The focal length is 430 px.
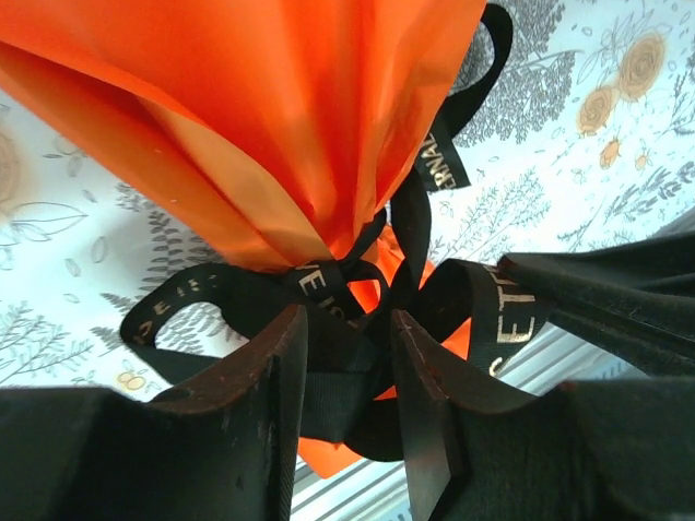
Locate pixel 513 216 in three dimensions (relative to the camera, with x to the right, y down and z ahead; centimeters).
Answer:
(11.0, -2.9, 28.4)

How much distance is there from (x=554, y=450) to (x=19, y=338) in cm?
22.5

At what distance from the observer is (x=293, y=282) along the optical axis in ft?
0.60

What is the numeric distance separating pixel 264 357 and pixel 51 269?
140mm

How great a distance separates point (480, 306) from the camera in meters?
0.12

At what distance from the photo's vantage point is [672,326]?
0.339 ft

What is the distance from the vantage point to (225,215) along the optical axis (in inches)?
6.44

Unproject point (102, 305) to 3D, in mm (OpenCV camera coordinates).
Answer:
(-115, 21, 198)

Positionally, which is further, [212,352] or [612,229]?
[612,229]

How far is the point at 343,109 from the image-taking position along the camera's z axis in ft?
0.56

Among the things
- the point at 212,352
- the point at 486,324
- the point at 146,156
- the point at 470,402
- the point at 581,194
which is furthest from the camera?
the point at 581,194

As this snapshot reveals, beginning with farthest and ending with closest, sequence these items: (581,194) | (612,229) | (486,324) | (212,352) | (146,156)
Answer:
(612,229), (581,194), (212,352), (146,156), (486,324)

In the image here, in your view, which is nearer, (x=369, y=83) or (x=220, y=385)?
(x=220, y=385)

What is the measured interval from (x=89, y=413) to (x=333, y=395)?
130 mm

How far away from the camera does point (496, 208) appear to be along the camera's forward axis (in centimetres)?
27.5

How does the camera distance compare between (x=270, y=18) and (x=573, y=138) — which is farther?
(x=573, y=138)

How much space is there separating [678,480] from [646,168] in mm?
366

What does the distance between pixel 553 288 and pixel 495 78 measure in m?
0.15

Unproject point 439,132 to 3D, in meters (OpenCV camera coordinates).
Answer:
(0.044, -0.061, 0.205)

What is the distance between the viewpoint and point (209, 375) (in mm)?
86

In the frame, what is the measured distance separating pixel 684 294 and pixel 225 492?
0.12 metres

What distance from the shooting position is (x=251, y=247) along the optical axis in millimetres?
175

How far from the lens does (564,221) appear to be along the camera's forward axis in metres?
0.31
